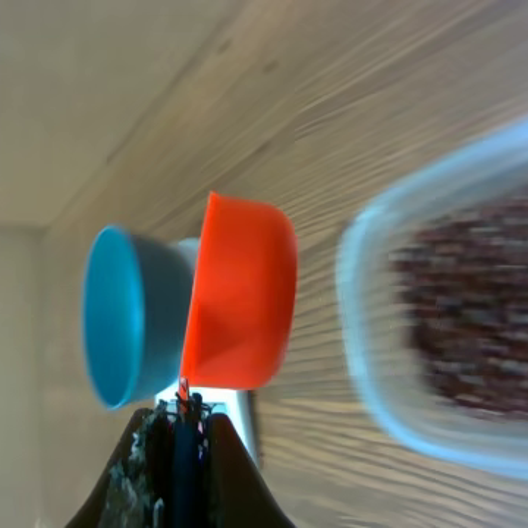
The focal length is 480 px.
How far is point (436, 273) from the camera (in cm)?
21.8
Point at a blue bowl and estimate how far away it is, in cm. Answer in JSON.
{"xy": [153, 305], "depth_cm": 37.5}
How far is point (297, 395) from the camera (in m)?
0.361
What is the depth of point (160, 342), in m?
0.380
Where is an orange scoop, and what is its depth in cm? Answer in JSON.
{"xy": [245, 272], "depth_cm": 13.2}
